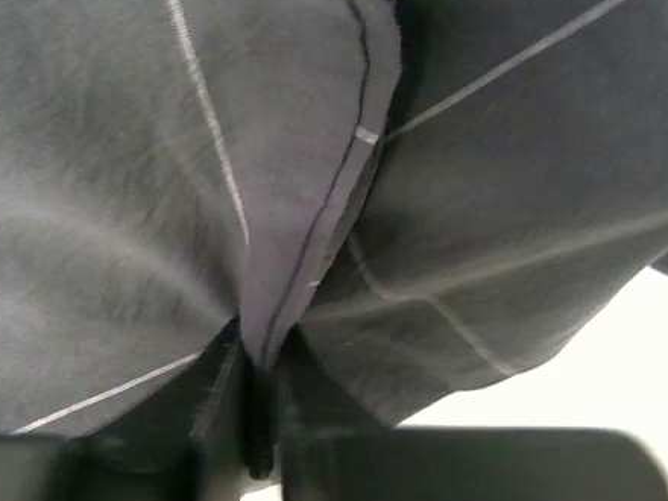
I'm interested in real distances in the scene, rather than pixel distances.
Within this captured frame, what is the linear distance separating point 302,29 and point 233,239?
0.039m

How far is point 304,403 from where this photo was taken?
0.091 metres

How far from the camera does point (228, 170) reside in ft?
0.343

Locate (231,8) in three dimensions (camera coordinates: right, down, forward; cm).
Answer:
(-1.6, -3.9, 9.4)

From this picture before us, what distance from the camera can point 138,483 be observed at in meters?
0.044

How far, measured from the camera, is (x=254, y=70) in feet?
0.320

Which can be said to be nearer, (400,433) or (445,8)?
(400,433)

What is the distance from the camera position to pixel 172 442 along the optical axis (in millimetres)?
72

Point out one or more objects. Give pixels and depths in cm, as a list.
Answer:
- placemat (81, 166): 9.9 cm

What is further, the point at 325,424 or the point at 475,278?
the point at 475,278

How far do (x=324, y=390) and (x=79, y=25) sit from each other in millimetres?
71

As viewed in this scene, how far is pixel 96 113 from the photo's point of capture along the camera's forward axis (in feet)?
0.320

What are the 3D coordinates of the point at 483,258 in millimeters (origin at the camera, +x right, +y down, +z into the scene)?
(26, 2, 107)

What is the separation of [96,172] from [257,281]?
34 mm

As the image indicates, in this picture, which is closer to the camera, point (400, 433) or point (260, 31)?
point (400, 433)

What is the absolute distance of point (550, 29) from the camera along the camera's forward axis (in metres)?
0.093

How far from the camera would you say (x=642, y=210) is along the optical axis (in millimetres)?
96

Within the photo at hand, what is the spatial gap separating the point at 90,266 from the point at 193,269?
0.019 metres
